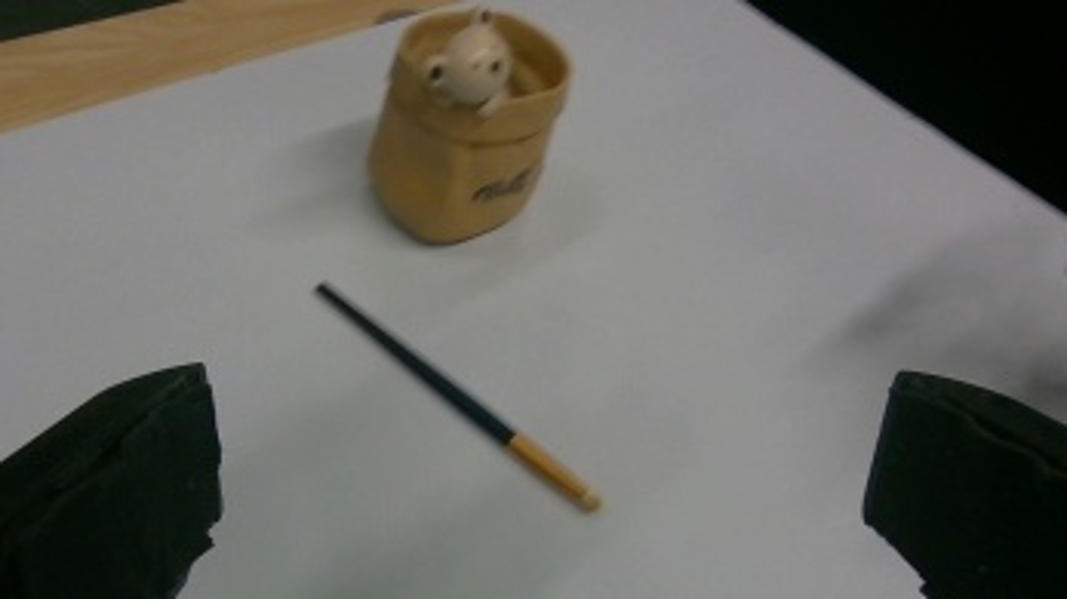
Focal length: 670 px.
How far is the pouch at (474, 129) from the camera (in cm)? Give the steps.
Real size ~ 7.1 cm
Opposite edges: (387, 106), (544, 148)
Size in the image = sqrt((544 - 387)**2 + (148 - 106)**2) = 163 px
Depth = focal length * real size / size in the image = 670 * 7.1 / 163 = 29.2 cm
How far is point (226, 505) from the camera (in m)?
0.23
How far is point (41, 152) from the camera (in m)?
0.30
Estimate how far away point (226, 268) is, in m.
0.29
